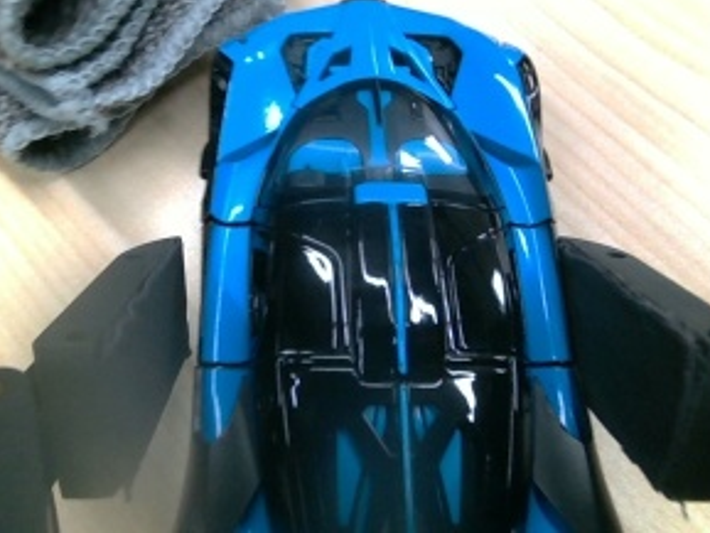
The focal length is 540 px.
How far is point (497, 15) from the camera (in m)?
0.145
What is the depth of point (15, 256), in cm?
11.8
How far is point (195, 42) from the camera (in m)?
0.122
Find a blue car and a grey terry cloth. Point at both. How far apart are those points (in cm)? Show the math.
Blue car: at (389, 396), depth ≈ 6.4 cm
Grey terry cloth: at (45, 30), depth ≈ 11.0 cm
Offset across the image ≈ 9.0 cm
Depth offset = 11.0 − 6.4 = 4.6 cm
Total distance = √(offset across the image² + depth offset²) = √(9.0² + 4.6²) = 10.1 cm
